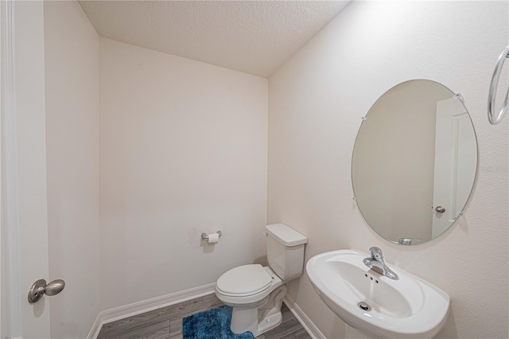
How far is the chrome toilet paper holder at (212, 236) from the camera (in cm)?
185.9
